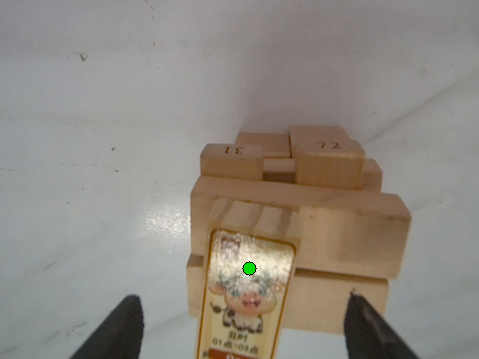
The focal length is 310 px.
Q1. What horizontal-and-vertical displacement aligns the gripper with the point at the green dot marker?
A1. 0.3 cm right, 1.0 cm up.

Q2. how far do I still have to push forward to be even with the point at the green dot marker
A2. 0.7 cm.

